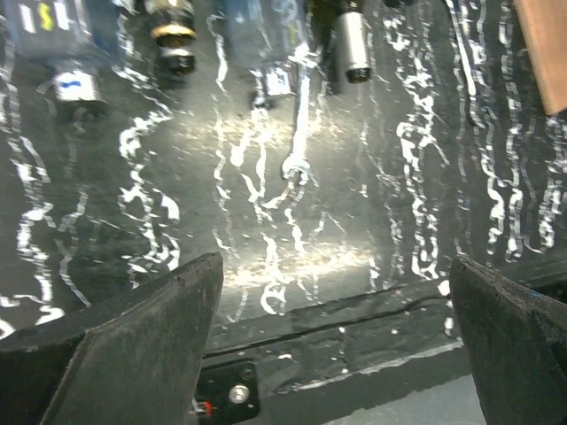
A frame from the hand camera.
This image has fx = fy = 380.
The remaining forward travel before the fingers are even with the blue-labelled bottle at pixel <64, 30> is 8.4 in.
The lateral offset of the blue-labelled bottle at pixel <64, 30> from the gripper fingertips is 8.3 in left.
